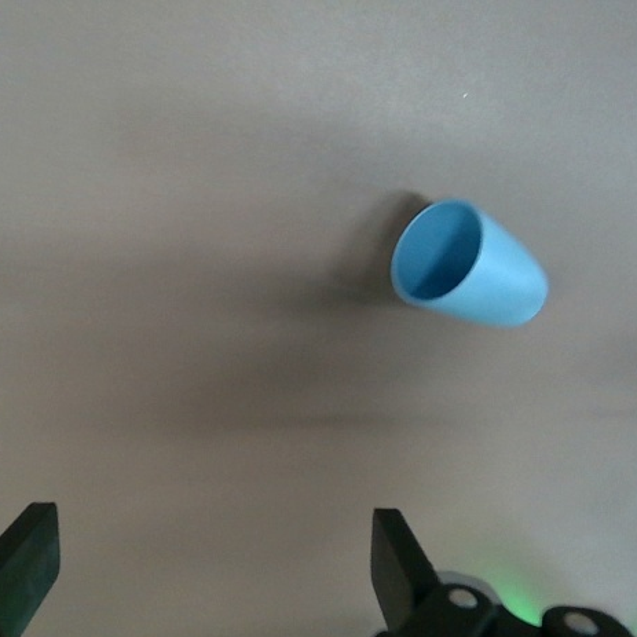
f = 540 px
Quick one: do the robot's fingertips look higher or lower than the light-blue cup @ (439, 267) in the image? In the image, the robot's fingertips appear lower than the light-blue cup @ (439, 267).
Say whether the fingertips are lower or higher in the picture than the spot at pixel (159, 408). In the picture, the fingertips appear lower than the spot at pixel (159, 408).
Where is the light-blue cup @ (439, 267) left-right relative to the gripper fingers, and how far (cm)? Best guess: 15.4cm to the right.
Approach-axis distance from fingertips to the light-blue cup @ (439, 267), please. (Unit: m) The light-blue cup @ (439, 267): 0.249m.
